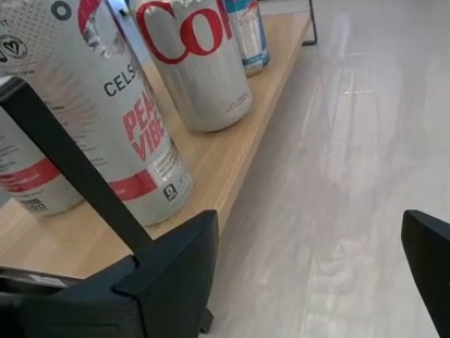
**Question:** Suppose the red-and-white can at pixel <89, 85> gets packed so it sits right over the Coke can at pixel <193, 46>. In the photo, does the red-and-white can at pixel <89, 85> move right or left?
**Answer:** right

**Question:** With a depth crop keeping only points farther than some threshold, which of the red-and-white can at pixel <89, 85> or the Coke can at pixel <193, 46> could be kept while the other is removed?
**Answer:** the Coke can

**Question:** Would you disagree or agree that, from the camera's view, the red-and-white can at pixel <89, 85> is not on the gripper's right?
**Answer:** agree

